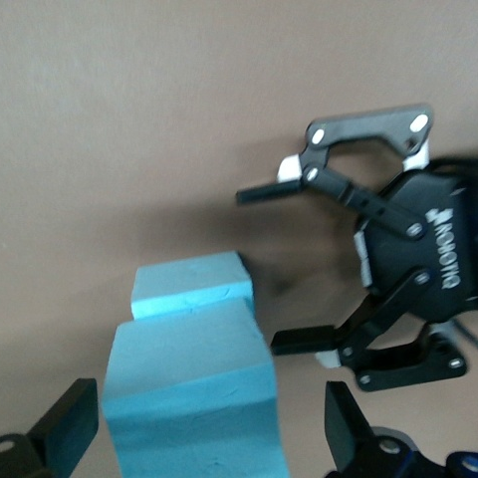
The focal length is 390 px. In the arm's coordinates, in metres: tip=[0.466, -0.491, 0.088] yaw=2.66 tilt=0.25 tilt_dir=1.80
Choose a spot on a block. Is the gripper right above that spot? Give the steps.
Block: pixel (177, 286)
Spot straight below the gripper: (212, 389)
Error right in the picture ≈ -0.012 m
Error up in the picture ≈ 0.027 m
Picture right, in the arm's axes = (cos(yaw), sin(yaw)) = (cos(2.66), sin(2.66)) = (-0.886, 0.463)
Picture up, in the arm's axes = (-sin(yaw), cos(yaw)) = (-0.463, -0.886)
Move = error right · picture right + error up · picture up = -0.012 · (-0.886, 0.463) + 0.027 · (-0.463, -0.886) = (-0.002, -0.029) m
New position = tip + move = (0.466, -0.491) + (-0.002, -0.029) = (0.464, -0.520) m
Distance to move = √((-0.002)² + (-0.029)²) = 0.029 m
Lined up (within 0.02 m)? 0.029 ≥ 0.02, so no
